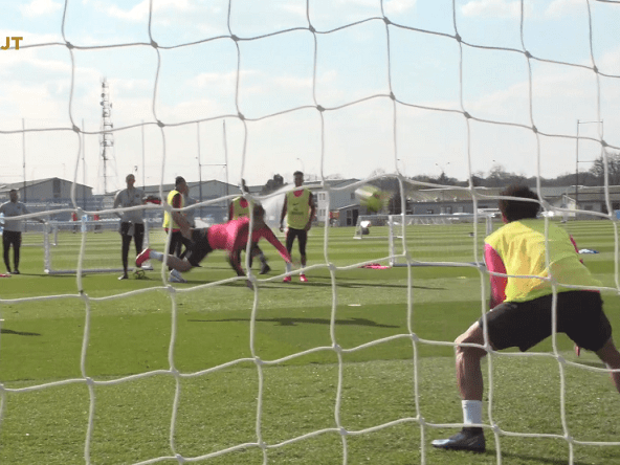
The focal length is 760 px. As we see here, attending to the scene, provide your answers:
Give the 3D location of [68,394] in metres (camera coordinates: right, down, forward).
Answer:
(-1.35, 0.90, 4.23)

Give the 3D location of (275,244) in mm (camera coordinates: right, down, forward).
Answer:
(-342, 121, 7664)

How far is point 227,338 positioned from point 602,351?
3.14 meters

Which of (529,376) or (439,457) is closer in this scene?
(439,457)

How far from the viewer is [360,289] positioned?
962 cm

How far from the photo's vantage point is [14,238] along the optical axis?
490 inches

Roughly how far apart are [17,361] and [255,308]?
2.53 metres

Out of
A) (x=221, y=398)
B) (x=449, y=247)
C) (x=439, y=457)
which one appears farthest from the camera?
(x=449, y=247)

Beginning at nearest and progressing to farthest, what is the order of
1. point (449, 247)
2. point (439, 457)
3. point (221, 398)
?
point (439, 457) < point (221, 398) < point (449, 247)

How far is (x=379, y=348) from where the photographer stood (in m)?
5.50

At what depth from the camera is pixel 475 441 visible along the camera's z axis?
11.1ft

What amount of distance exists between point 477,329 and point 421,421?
0.55 m

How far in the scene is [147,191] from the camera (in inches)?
178

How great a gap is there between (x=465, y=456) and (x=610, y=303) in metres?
5.20

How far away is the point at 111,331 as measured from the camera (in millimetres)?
6341

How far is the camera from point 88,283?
36.2ft

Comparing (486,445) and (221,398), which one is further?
(221,398)

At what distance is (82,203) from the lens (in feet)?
15.7

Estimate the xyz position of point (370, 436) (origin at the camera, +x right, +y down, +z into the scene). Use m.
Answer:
(0.28, 0.94, 3.55)

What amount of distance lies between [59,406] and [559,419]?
8.40 feet

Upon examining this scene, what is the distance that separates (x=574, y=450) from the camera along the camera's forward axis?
3395 millimetres

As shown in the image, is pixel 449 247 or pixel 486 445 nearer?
pixel 486 445

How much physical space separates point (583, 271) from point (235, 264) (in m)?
4.32
